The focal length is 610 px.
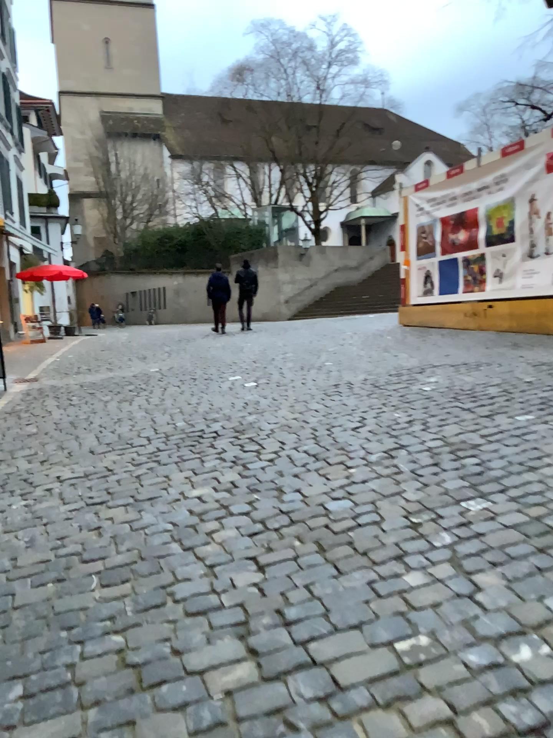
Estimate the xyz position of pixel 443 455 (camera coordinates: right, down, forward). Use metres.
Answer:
(1.05, 0.59, 3.81)

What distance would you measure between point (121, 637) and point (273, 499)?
1.33 m

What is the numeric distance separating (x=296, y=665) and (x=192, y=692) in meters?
0.34

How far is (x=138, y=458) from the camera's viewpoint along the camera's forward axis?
4.42m

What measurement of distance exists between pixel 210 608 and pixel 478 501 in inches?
59.0

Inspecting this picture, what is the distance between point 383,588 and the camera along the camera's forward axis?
2.39 meters

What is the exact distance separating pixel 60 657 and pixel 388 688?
3.74 ft

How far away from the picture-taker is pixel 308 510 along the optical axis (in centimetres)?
321

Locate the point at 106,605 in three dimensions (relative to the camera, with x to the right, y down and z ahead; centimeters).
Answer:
(-68, 99, 246)

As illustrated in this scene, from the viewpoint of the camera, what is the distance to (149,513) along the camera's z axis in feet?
11.1

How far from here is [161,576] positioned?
2.66 metres

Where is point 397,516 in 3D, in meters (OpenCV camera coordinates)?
(0.61, 0.77, 3.03)

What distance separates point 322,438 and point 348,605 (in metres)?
2.15

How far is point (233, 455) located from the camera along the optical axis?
13.9 ft

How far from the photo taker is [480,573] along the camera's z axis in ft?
7.93

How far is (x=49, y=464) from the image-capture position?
4.49 meters

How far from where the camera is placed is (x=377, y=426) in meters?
4.53

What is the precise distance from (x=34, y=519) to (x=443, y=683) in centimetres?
248
